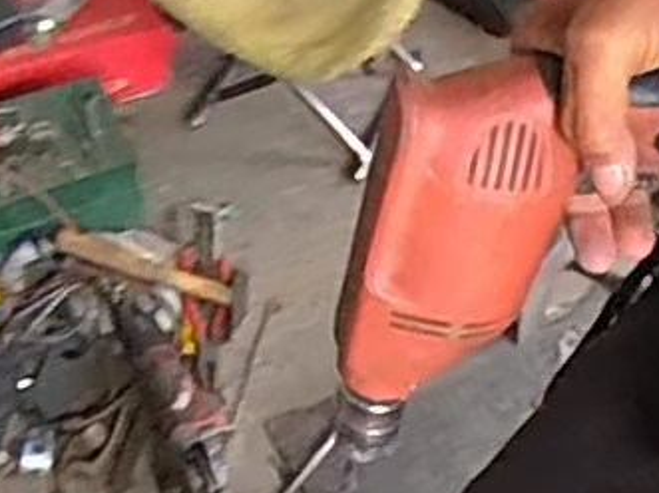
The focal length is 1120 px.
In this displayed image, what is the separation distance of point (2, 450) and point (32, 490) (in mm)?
54

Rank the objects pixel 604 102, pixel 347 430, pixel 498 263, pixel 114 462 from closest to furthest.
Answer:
pixel 604 102
pixel 498 263
pixel 347 430
pixel 114 462

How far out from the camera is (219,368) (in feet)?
4.35

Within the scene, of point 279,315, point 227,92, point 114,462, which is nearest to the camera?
point 114,462

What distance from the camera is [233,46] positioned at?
140.0 centimetres

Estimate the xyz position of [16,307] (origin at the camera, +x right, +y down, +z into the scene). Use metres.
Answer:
(-0.362, 0.070, 1.291)

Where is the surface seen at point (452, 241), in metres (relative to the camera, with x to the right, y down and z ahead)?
(0.049, -0.002, 0.447)

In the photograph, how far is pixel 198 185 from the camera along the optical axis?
4.877ft

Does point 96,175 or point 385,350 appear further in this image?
point 96,175

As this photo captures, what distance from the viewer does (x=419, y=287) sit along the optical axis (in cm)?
46.1

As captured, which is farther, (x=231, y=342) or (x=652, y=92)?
(x=231, y=342)

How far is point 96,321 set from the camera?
1302mm

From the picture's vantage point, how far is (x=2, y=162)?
1.27m

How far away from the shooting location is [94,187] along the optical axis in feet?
4.28

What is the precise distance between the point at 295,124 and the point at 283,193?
10.8 centimetres

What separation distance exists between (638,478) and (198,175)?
38.63 inches

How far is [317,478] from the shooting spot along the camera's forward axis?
49.63 inches

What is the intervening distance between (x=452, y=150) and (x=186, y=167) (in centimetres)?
110.1

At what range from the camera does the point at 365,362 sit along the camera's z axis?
487 mm

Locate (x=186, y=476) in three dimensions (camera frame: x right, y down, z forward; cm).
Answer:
(-15.2, 24.3, 119.0)

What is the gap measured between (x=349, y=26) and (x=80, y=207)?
1.298 ft

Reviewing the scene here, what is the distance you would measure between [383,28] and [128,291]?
17.47 inches
